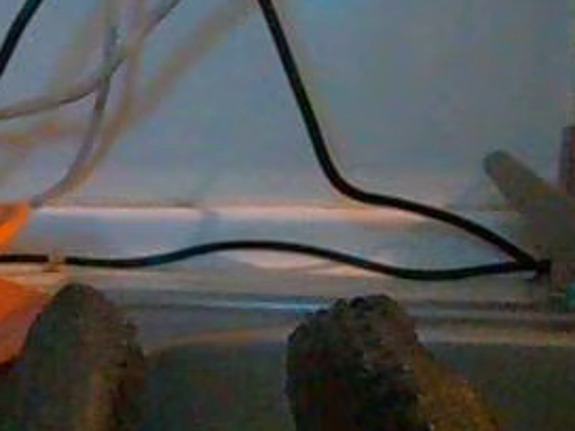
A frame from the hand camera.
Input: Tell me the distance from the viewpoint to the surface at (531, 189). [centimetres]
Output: 40.4
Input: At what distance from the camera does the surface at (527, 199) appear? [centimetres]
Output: 40.7
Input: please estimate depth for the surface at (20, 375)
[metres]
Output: 0.077
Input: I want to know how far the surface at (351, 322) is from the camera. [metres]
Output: 0.094
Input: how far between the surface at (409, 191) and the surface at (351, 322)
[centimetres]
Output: 40.3
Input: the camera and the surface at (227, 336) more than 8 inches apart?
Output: Yes
